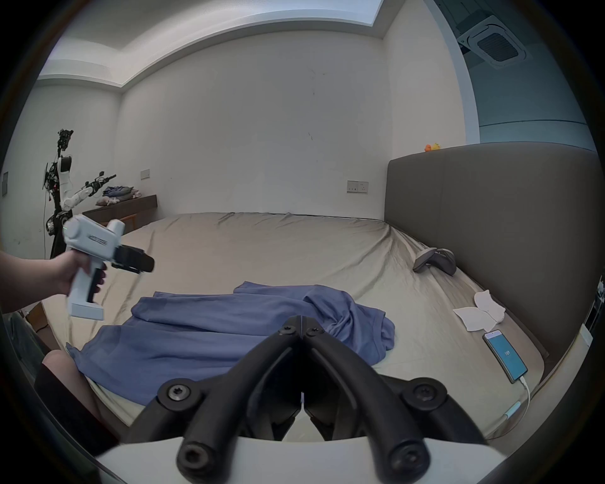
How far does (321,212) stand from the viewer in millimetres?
1450

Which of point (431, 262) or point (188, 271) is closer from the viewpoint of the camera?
point (188, 271)

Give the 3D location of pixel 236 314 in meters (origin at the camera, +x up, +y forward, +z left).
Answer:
(-0.162, 0.364, 0.149)

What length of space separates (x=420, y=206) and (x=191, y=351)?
1.094 m

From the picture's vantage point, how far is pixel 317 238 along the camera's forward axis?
893mm

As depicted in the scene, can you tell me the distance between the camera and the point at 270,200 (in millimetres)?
1439

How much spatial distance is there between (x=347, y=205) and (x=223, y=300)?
4.091 ft

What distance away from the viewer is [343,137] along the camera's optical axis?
4.066ft

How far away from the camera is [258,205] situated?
4.776ft

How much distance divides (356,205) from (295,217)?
515mm

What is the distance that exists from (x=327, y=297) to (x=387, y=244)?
2.022 ft

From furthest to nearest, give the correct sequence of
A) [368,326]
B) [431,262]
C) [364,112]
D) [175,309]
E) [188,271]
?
[364,112] → [431,262] → [188,271] → [175,309] → [368,326]

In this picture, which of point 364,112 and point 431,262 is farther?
point 364,112

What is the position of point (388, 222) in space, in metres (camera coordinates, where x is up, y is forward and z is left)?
(0.151, 1.285, -0.667)

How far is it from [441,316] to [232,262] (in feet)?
2.190

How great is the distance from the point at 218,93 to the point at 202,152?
57.6 centimetres

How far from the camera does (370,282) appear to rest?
50.1cm

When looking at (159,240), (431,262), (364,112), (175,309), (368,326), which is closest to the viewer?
(368,326)

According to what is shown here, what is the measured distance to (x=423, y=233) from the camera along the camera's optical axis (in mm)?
792

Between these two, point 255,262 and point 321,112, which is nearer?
point 255,262

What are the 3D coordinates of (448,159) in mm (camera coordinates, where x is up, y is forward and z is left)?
(359, 545, -631)

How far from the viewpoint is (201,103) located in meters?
1.144

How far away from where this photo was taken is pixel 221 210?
4.868 ft
